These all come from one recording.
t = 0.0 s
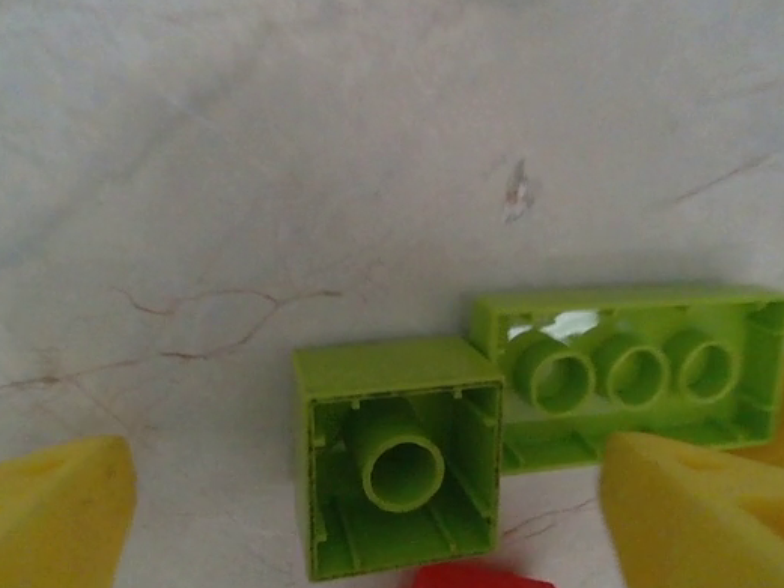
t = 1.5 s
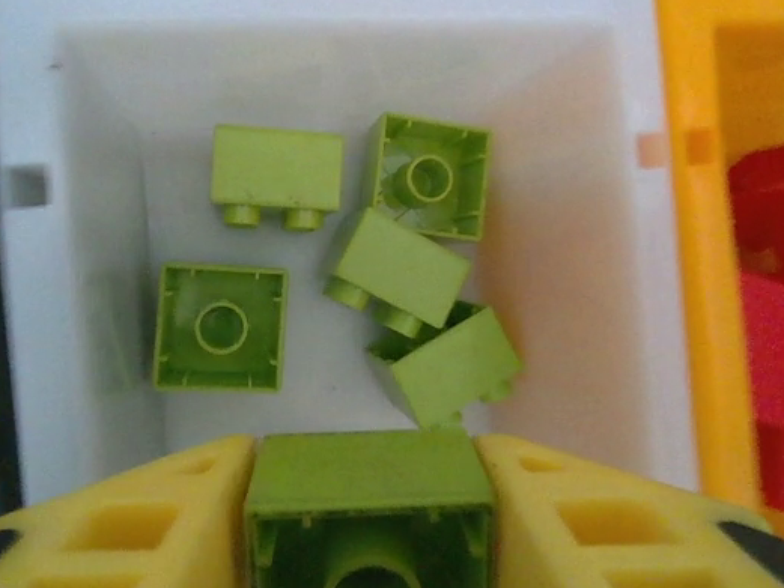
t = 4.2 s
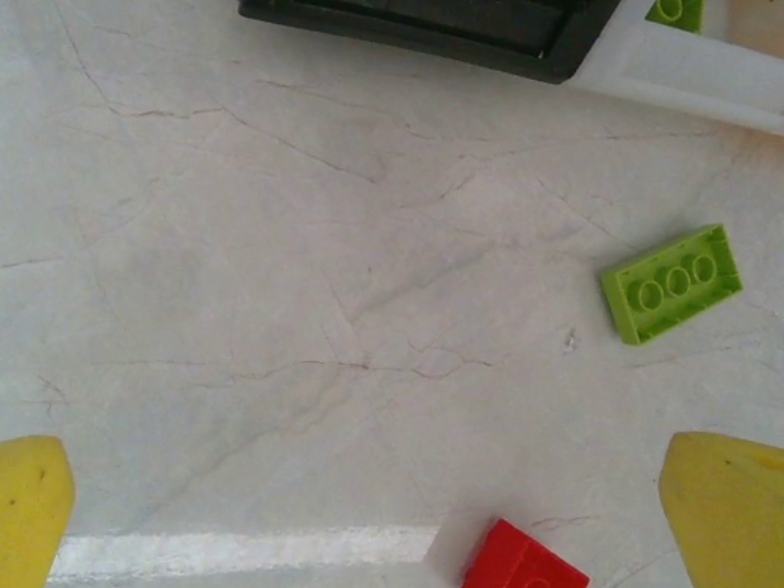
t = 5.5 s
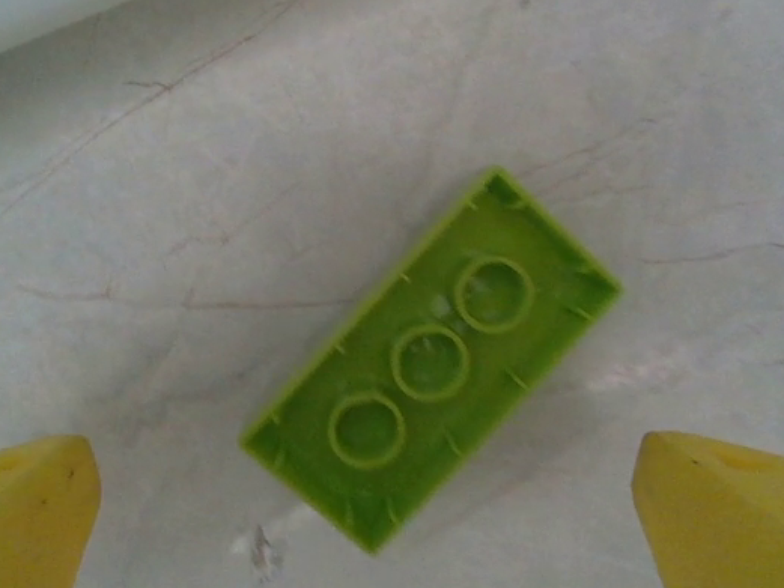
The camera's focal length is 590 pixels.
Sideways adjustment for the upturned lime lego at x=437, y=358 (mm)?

Right: 13 millimeters

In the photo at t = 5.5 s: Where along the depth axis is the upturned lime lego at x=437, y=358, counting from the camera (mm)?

Approximately 103 millimeters

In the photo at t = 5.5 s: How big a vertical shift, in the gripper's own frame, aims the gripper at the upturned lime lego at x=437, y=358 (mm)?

Up: 9 millimeters

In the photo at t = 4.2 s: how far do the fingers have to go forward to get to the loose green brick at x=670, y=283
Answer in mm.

Approximately 151 millimeters

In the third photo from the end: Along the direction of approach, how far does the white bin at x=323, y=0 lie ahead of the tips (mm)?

Approximately 41 millimeters

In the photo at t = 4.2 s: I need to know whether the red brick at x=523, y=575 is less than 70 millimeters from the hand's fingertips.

Nope

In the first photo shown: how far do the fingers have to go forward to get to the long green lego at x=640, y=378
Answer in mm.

Approximately 23 millimeters

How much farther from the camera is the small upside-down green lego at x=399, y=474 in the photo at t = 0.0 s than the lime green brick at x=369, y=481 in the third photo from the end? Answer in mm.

24 millimeters

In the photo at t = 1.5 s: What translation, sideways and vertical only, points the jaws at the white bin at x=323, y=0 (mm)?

Left: 7 millimeters, then up: 65 millimeters

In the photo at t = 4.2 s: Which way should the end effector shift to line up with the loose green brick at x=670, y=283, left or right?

Right

